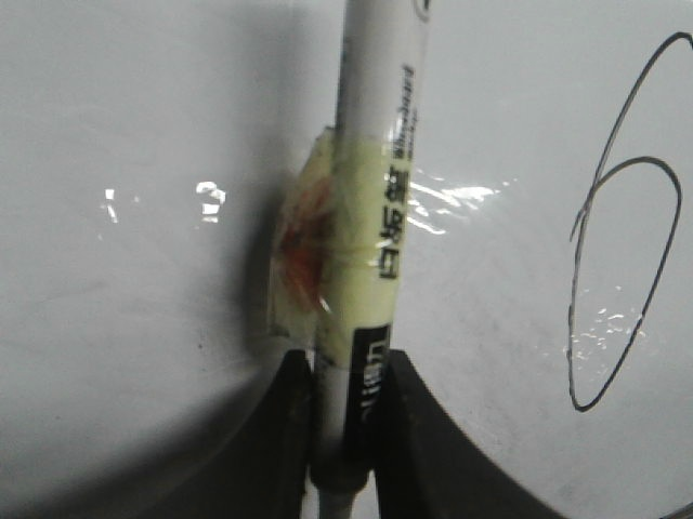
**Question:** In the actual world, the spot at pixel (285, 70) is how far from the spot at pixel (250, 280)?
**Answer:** approximately 4.9 centimeters

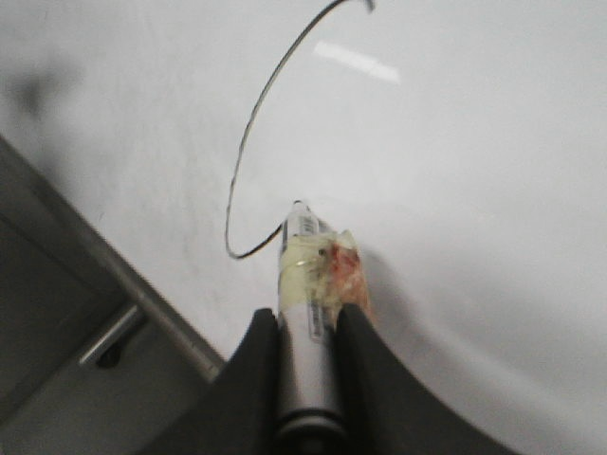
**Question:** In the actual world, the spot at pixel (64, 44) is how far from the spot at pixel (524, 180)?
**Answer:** approximately 32.9 centimeters

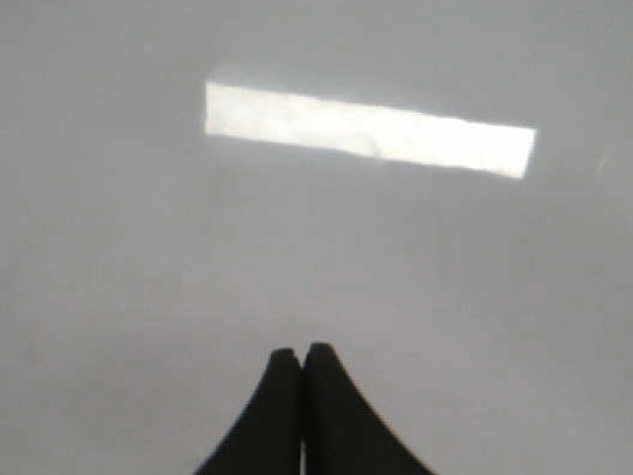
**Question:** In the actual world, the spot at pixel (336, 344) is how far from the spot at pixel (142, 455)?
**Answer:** approximately 7.3 centimeters

